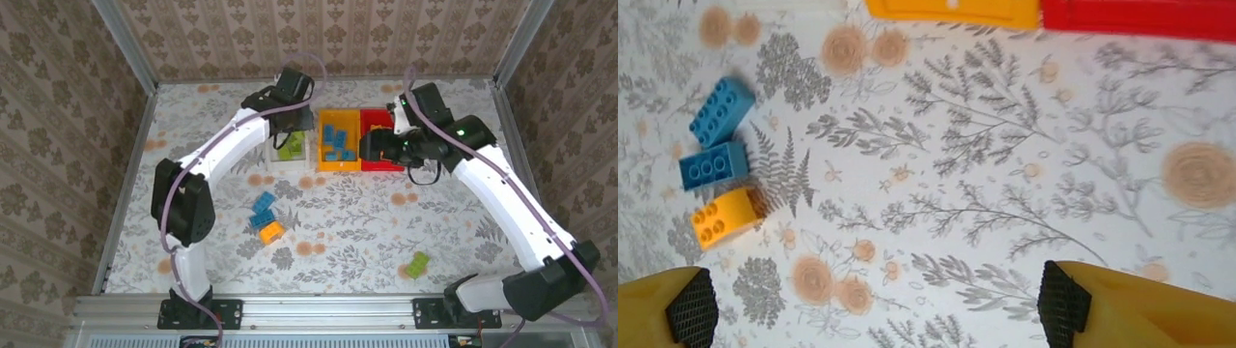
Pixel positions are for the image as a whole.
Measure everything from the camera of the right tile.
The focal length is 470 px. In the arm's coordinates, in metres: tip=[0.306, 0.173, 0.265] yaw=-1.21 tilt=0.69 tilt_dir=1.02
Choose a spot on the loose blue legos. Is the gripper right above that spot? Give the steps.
Loose blue legos: at (720, 111)
Spot straight below the gripper: (1042, 185)
Gap right in the picture ~ -0.266 m
Gap up in the picture ~ 0.062 m
Picture right, in the arm's axes = (cos(yaw), sin(yaw)) = (cos(-1.21), sin(-1.21)) = (0.353, -0.936)
Picture up, in the arm's axes = (-sin(yaw), cos(yaw)) = (0.936, 0.353)
Move = gap right * picture right + gap up * picture up = -0.266 * (0.353, -0.936) + 0.062 * (0.936, 0.353) = (-0.036, 0.271) m
Goal = tip + move = (0.306, 0.173) + (-0.036, 0.271) = (0.270, 0.444) m
Length of the move = sqrt((-0.036)**2 + 0.271**2) = 0.273 m
Lined up (within 0.02 m)? 0.273 >= 0.02, so no
